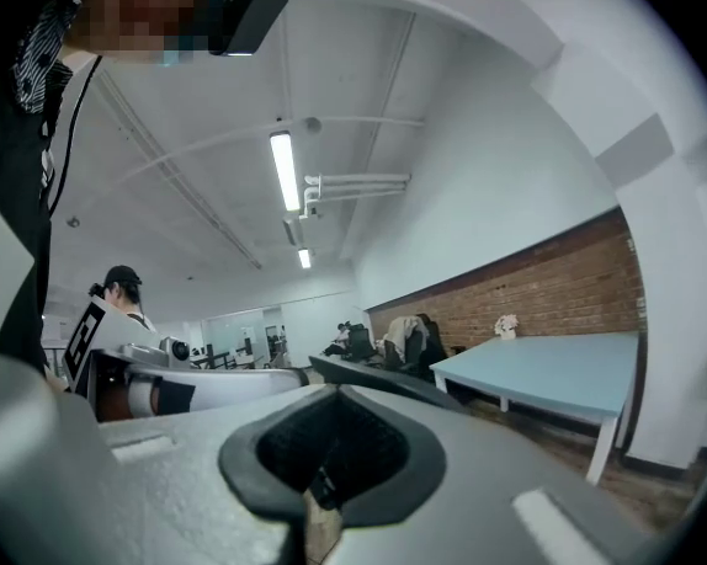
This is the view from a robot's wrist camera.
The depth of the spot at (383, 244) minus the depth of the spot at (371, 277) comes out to -1.08 meters.
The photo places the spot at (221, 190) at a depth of 2.34 meters.
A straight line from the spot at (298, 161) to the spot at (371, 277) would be 3.10 meters long.
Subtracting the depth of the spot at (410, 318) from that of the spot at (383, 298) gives 1.97 meters.
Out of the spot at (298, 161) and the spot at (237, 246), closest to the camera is the spot at (298, 161).
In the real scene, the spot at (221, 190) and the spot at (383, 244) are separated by 2.99 meters, point to point.
